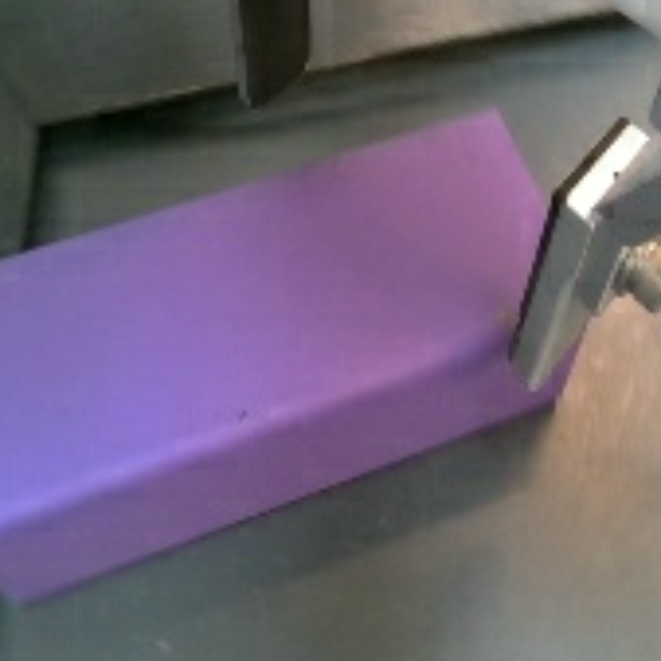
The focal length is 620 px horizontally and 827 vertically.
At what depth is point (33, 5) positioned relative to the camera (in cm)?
21.7

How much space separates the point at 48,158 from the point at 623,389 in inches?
8.09

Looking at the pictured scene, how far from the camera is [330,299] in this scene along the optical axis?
150 mm

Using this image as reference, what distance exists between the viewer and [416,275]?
15.1cm

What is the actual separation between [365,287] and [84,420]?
0.07 metres

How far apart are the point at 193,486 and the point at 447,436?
6.7 centimetres

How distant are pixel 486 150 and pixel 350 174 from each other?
3.8cm

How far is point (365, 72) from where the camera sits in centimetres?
23.9

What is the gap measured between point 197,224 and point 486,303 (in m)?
0.08

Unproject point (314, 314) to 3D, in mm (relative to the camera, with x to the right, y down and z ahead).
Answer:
(-4, -3, 148)

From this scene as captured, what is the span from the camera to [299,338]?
145mm

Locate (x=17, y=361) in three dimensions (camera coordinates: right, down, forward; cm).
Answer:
(-7.4, 0.6, 14.7)

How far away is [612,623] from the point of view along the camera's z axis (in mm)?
146

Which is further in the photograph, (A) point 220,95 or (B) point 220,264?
(A) point 220,95

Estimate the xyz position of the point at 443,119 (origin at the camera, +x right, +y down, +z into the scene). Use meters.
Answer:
(0.042, -0.059, 0.226)

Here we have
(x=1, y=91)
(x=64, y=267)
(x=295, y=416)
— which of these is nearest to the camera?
(x=295, y=416)

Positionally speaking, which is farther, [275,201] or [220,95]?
[220,95]

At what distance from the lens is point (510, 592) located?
0.497 feet

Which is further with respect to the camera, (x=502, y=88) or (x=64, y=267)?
(x=502, y=88)

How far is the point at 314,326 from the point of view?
14.6cm

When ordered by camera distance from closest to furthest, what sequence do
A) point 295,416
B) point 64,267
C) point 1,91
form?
point 295,416 < point 64,267 < point 1,91

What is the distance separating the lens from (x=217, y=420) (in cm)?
13.7
